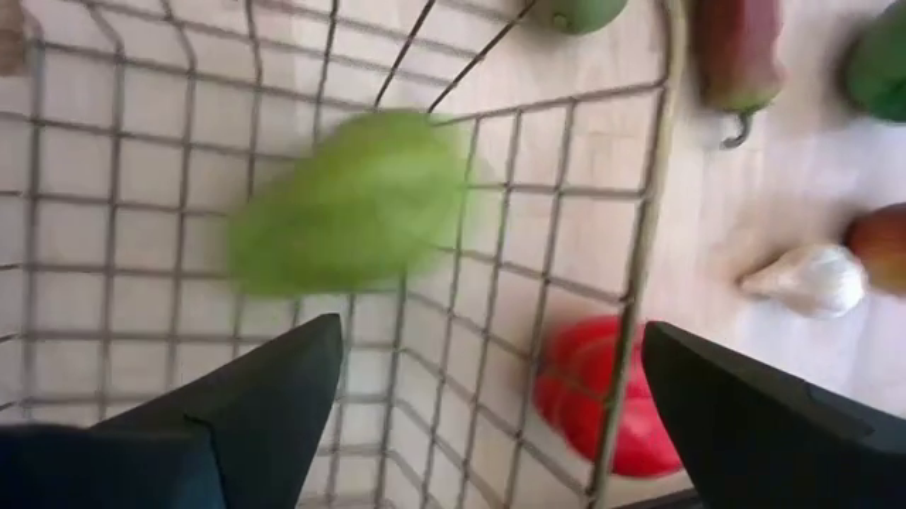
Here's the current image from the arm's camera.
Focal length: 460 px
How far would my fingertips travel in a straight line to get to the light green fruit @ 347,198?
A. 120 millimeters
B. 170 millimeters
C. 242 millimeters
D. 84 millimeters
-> D
